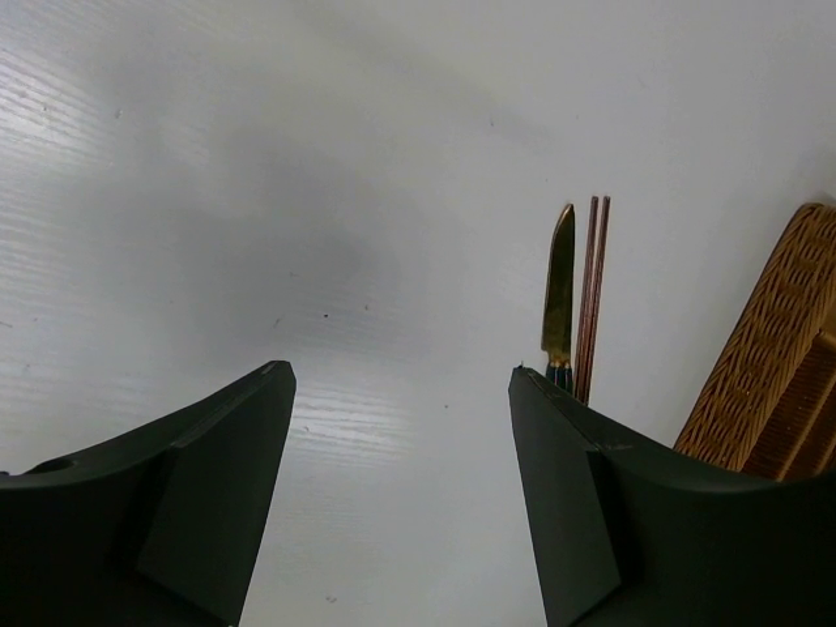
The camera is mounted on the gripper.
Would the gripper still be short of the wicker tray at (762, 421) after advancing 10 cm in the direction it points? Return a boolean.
true
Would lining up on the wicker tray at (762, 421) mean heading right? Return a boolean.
true
